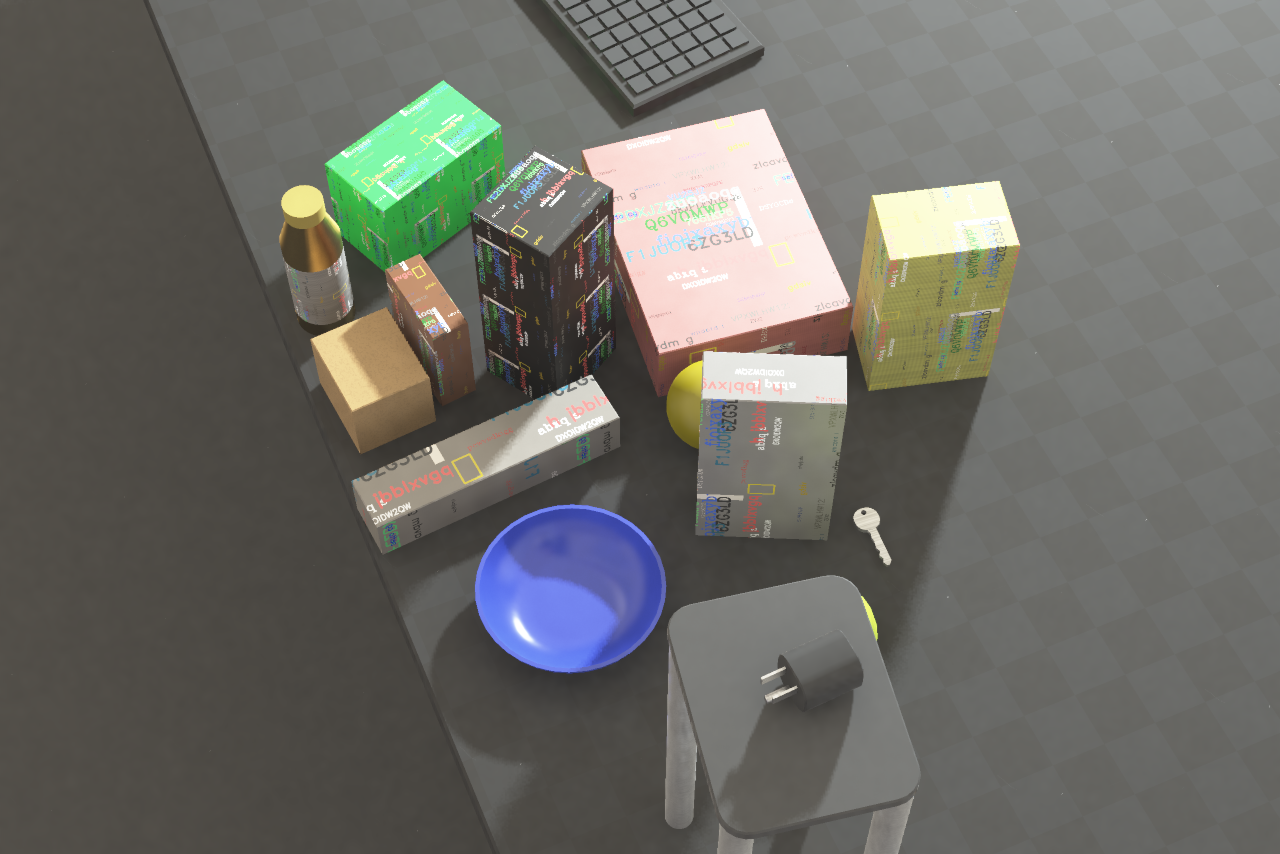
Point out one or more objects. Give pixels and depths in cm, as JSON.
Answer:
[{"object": "plug", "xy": [817, 671], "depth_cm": 108.2}, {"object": "box", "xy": [545, 274], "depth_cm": 138.7}]

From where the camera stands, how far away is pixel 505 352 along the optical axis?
59.26 inches

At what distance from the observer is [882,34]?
173.9cm

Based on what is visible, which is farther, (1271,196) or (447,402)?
(1271,196)

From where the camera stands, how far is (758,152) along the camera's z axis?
1592mm

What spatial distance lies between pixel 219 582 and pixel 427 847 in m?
0.381

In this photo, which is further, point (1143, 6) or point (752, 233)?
point (1143, 6)

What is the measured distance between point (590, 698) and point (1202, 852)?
416mm

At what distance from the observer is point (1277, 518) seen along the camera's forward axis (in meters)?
1.473

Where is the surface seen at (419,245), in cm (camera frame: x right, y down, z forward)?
(-17.2, -14.1, 159.0)

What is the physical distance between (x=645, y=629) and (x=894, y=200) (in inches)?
13.65

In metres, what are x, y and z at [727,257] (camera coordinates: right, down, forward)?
(0.066, -0.127, 1.535)

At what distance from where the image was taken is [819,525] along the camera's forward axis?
1446 mm

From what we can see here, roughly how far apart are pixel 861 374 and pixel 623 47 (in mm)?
372

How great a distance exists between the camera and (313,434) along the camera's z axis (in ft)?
7.461

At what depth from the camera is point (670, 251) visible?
1.538 meters

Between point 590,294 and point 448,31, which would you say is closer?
point 590,294

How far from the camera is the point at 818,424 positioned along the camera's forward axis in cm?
133.9
